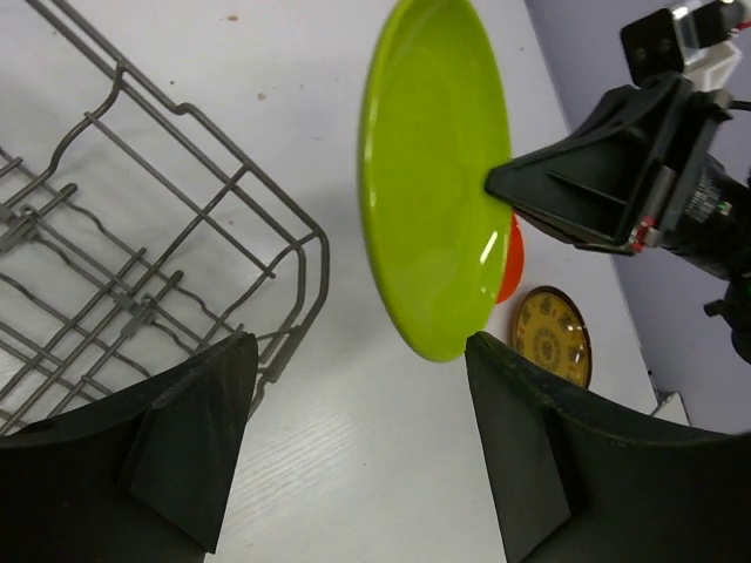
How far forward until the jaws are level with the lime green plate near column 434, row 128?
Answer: Roughly 104mm ahead of the tips.
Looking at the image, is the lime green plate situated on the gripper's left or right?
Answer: From what I can see, right.
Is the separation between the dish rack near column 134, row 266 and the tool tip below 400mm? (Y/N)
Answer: Y.
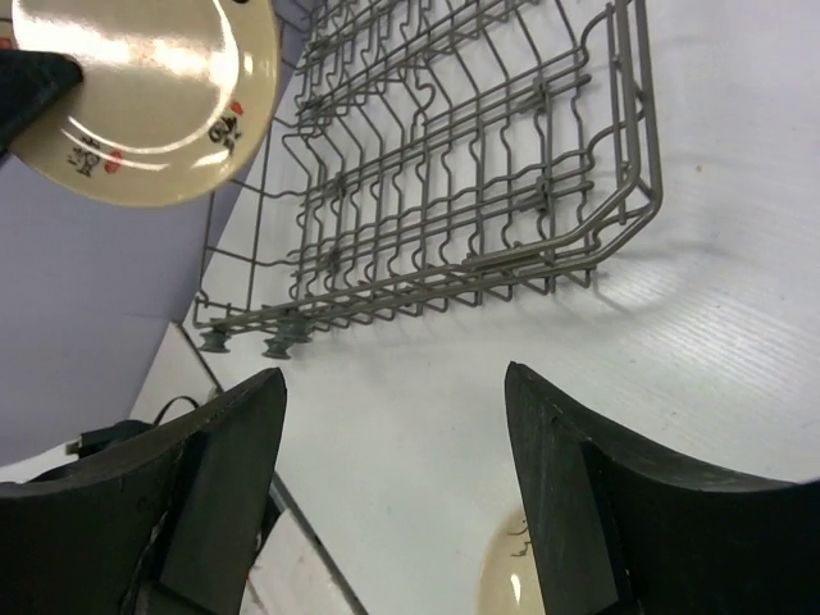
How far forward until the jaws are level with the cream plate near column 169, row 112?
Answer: Roughly 155mm ahead of the tips.
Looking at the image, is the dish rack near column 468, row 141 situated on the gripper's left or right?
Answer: From what I can see, right.
